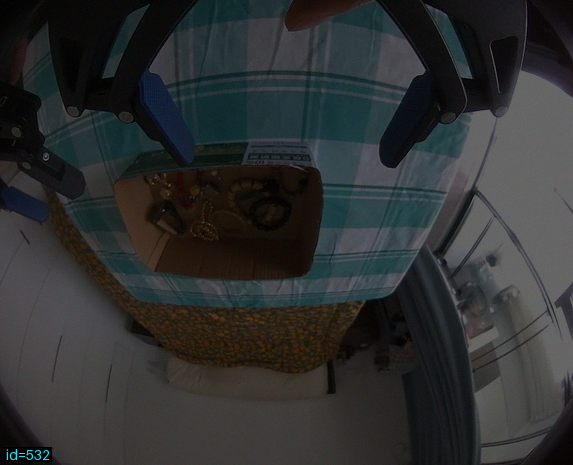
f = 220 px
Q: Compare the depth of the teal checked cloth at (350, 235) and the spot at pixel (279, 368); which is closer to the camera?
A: The teal checked cloth at (350, 235)
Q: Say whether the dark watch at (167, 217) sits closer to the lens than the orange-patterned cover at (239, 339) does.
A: Yes
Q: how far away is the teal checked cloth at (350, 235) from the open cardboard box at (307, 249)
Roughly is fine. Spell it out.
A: Twelve centimetres
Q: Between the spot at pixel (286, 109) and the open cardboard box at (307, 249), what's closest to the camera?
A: The spot at pixel (286, 109)
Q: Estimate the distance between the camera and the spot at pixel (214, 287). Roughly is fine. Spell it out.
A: Fifty-five centimetres
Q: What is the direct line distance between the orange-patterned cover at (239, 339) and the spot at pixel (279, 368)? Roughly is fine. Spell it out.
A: Fifty centimetres
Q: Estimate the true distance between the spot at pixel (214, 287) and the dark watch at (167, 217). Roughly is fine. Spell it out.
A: Twenty-six centimetres
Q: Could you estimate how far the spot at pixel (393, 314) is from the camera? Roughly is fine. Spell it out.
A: One hundred eighty-three centimetres
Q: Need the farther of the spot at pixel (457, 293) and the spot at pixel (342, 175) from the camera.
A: The spot at pixel (457, 293)
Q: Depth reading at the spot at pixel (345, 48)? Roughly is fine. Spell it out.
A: Twenty centimetres
